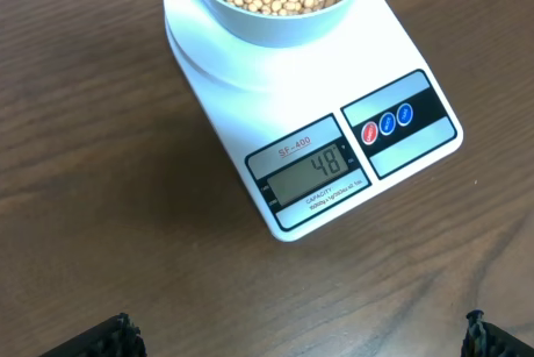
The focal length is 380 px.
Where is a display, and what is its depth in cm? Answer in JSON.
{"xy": [320, 166], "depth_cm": 24.8}
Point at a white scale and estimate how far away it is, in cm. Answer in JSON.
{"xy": [329, 111], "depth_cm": 25.2}
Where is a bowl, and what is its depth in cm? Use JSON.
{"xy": [264, 29], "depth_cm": 20.7}
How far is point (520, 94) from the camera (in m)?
0.290
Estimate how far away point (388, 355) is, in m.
0.247
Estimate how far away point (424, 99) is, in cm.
26.2
